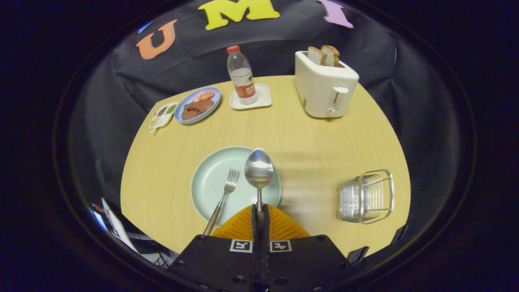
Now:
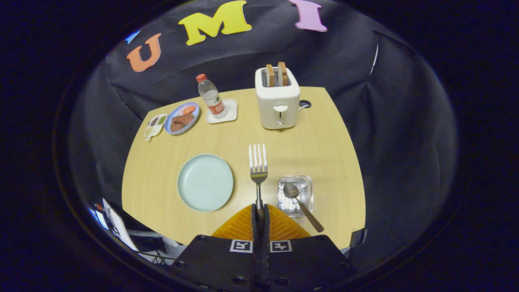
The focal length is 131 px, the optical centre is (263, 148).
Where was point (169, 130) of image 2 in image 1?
[180, 118]
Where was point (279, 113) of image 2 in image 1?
[336, 97]
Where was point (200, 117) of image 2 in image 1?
[221, 103]
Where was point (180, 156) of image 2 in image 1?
[195, 150]
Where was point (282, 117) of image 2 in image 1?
[337, 102]
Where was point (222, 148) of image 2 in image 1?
[257, 139]
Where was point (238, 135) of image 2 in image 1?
[277, 124]
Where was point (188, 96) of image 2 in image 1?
[205, 83]
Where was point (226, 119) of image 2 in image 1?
[257, 104]
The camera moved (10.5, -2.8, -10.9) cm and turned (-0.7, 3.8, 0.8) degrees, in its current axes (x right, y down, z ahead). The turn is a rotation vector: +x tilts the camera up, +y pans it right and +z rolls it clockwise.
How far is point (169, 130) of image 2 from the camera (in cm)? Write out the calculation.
Same point in image 1: (180, 118)
Lens distortion: too large to triangulate
Estimated depth ≈ 48.5 cm
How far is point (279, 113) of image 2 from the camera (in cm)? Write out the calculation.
Same point in image 1: (336, 97)
Lens distortion: too large to triangulate
Estimated depth ≈ 37.1 cm
